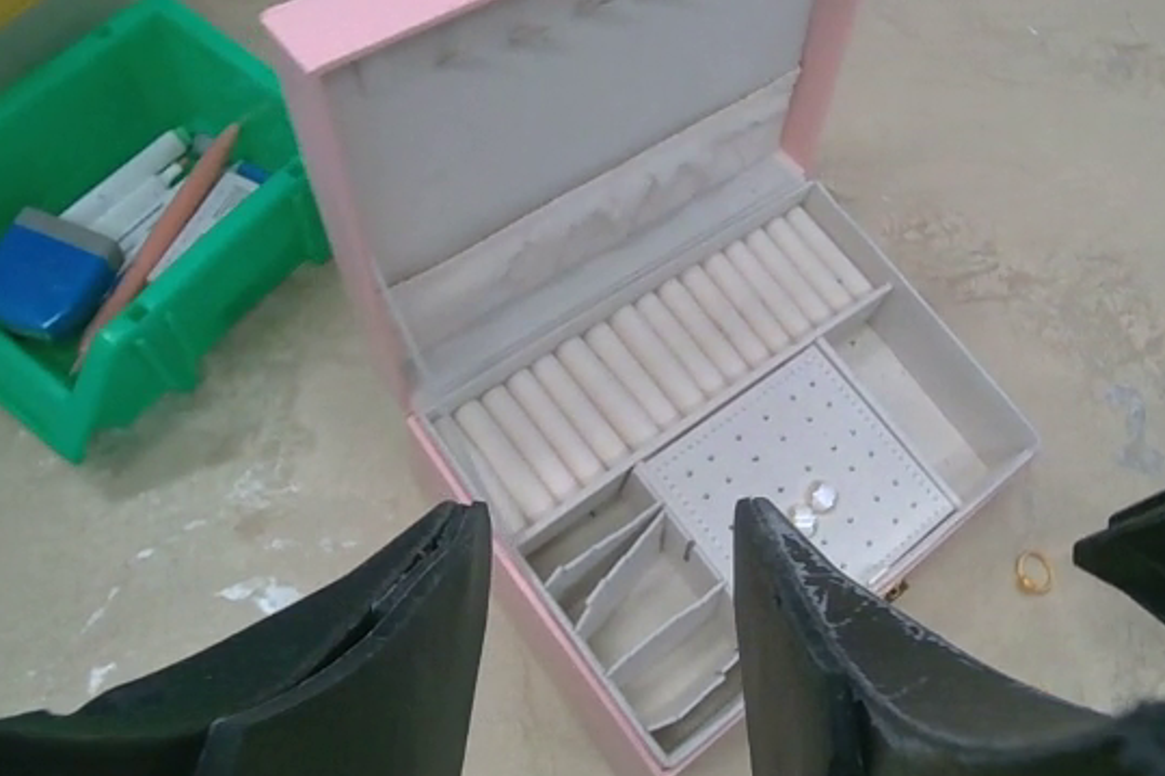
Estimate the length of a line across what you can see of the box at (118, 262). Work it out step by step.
Real size: about 14.2 cm
Opposite edges: (4, 93), (197, 380)
Size in the image = sqrt((197 - 4)^2 + (380 - 93)^2) = 346 px
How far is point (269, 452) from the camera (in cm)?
42.8
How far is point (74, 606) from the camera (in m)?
0.39
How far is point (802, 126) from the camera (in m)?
0.44
